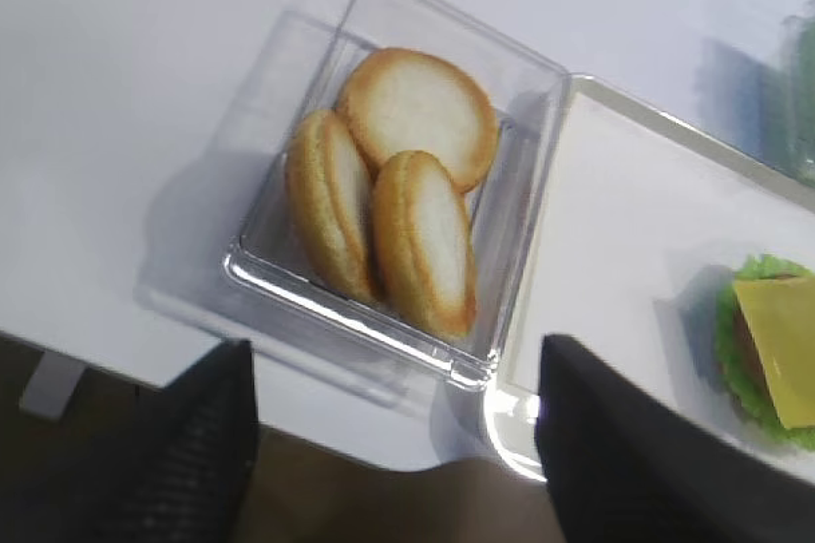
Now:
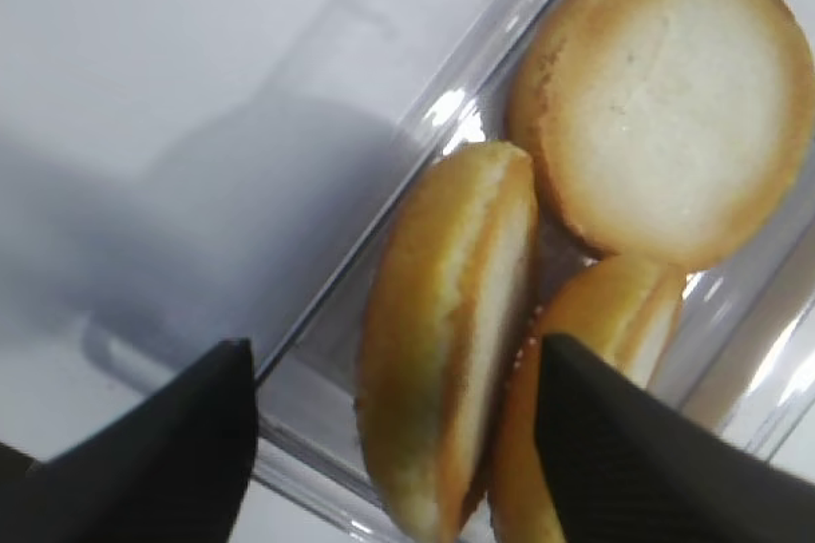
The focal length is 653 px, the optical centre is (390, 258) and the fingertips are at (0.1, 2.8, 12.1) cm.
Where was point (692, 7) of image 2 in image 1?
[406, 71]
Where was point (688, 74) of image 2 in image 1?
[417, 99]
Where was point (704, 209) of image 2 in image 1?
[453, 157]
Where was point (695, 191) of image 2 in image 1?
[445, 149]
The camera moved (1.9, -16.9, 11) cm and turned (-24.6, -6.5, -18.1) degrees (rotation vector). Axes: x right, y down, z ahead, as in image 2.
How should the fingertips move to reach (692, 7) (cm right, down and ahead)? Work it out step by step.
Same point in image 1: (406, 71)
Lens distortion: small
With the camera's turn undone = (406, 71) rotated by (24.6, 6.5, 18.1) degrees = (621, -269)
Shift in y = -269 - 7 = -276 px
Pixels from centre = -269 - 258 = -527 px
Depth = (focal length * move down - pixels from centre * move ahead) / shift = (653 * (-16.9) - (-527) * 11) / (-276) = (-11035.7 - (-5797)) / (-276) = -5238.7 / (-276) = 19.0 cm
Right of the camera: about 8.7 cm
Down from the camera: about -7.2 cm
Offset = (right, down, depth) - fingertips = (8.7, -7.2, 19.0) - (0.1, 2.8, 12.1) = (8.6, -10.0, 6.9) cm
Would closing now pinch that exact spot? no
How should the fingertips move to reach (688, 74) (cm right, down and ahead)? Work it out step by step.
Same point in image 1: (417, 99)
Lens distortion: small
With the camera's turn undone = (417, 99) rotated by (24.6, 6.5, 18.1) degrees = (619, -222)
Shift in y = -222 - 74 = -296 px
Pixels from centre = -222 - 258 = -480 px
Depth = (focal length * move down - pixels from centre * move ahead) / shift = (653 * (-16.9) - (-480) * 11) / (-296) = (-11035.7 - (-5280)) / (-296) = -5755.7 / (-296) = 19.4 cm
Right of the camera = (x - centre x) * depth / focal length = (688 - 390) * 19.4 / 653 = 8.9 cm
Down from the camera = (y - centre y) * depth / focal length = (74 - 258) * 19.4 / 653 = -5.5 cm
Offset = (right, down, depth) - fingertips = (8.9, -5.5, 19.4) - (0.1, 2.8, 12.1) = (8.8, -8.3, 7.3) cm
Would closing now pinch that exact spot? no
